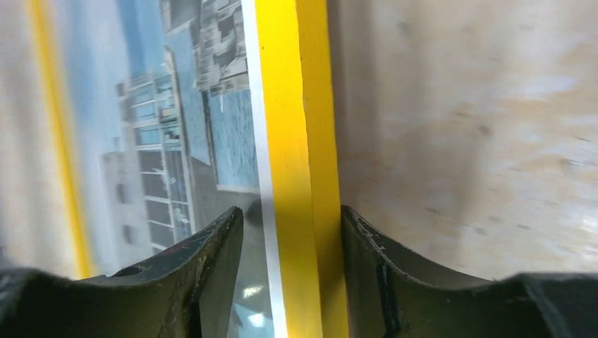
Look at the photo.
Q1. Answer this for the image: the spot at x=178, y=279 closer to the camera than the spot at x=546, y=206? (yes/no)
A1. yes

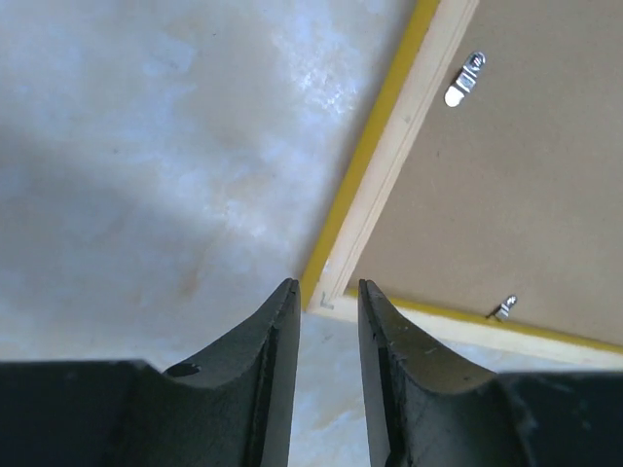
Q2. Answer this for the image: the spot at x=3, y=73 closer to the camera than the spot at x=248, y=256? (yes/no)
A2. yes

